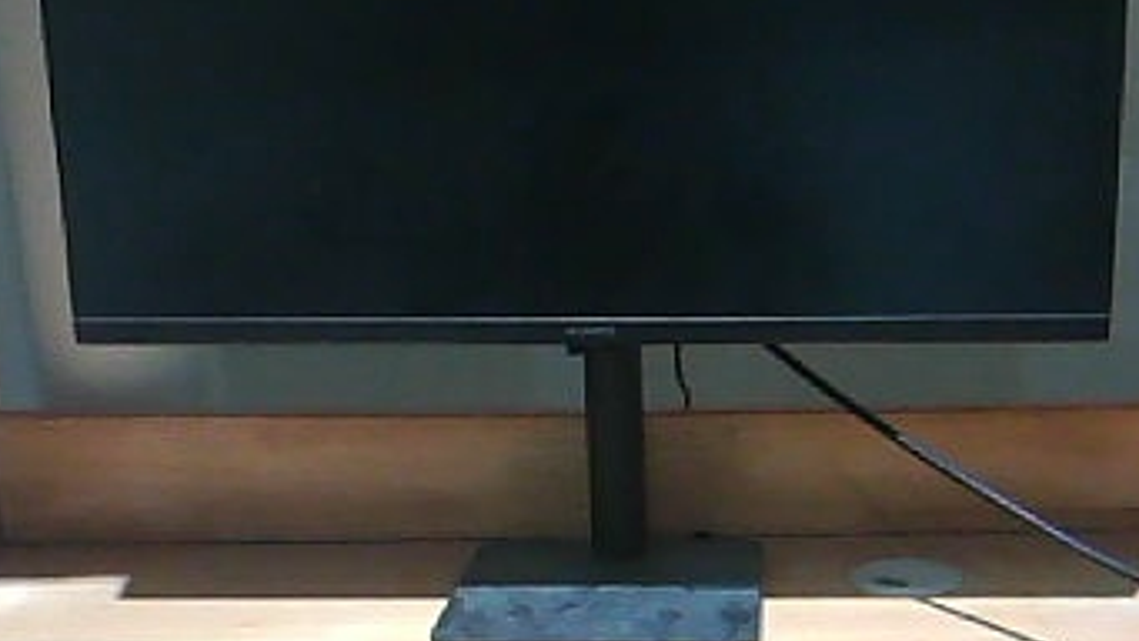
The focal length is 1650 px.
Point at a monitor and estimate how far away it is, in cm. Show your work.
Location: (572, 68)
Edges: (65, 225), (1117, 225)
Span in pixels = 1117 − 65 = 1052 px
True span ≈ 53.9 cm
Depth = focal length × true span ÷ span in pixels = 1650 × 53.9 ÷ 1052 = 84.5 cm
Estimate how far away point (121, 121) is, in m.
0.836
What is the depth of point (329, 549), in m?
1.032
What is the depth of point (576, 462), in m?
1.040
